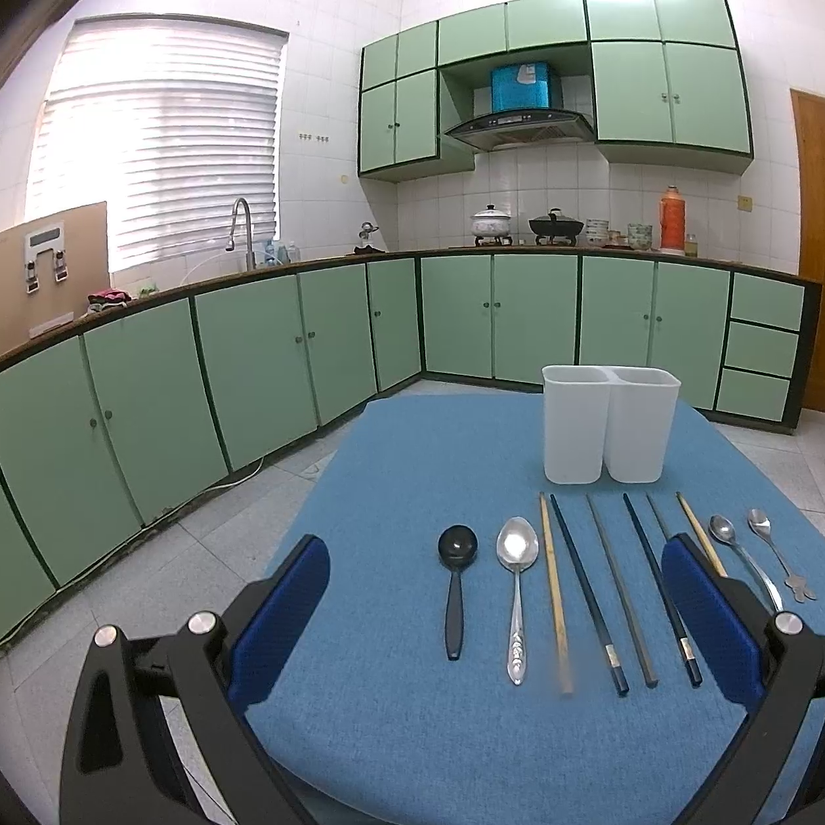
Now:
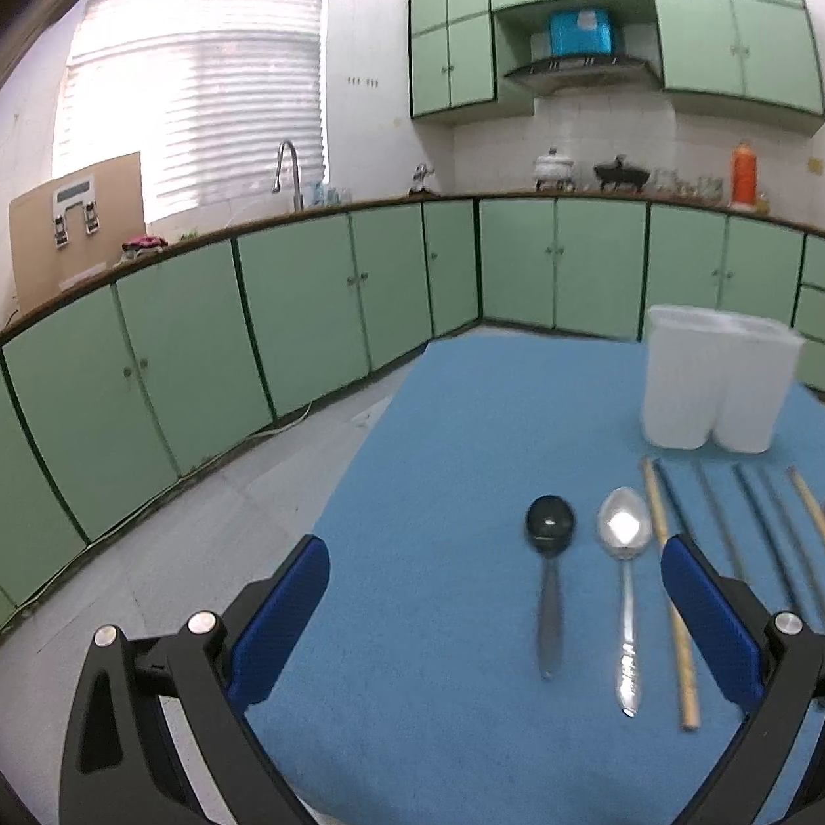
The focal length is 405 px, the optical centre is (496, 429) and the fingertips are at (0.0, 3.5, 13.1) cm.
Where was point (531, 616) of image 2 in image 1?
[441, 615]
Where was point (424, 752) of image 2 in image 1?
[359, 713]
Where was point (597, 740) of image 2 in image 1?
[491, 703]
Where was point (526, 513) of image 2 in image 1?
[439, 539]
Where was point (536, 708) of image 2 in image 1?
[444, 680]
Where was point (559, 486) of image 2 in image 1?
[467, 517]
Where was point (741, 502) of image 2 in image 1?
[627, 523]
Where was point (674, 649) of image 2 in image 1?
[554, 637]
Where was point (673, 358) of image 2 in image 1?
[562, 409]
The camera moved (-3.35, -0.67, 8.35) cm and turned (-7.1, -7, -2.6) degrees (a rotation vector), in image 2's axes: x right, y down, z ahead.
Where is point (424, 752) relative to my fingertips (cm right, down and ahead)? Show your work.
Match in image 1: (359, 713)
Lens distortion: too large to triangulate
Depth by eye ~ 15.2 cm
Right of the camera ~ -3.6 cm
Down from the camera ~ 16.2 cm
Offset = (right, down, depth) - fingertips = (-3.6, 16.2, 15.2) - (0.0, 3.5, 13.1) = (-3.6, 12.7, 2.1) cm
Between the fingers? no
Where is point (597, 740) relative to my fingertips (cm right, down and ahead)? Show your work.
Match in image 1: (491, 703)
Lens distortion: too large to triangulate
Depth by eye ~ 15.4 cm
Right of the camera ~ 5.1 cm
Down from the camera ~ 15.7 cm
Offset = (right, down, depth) - fingertips = (5.1, 15.7, 15.4) - (0.0, 3.5, 13.1) = (5.1, 12.2, 2.3) cm
Between the fingers? no
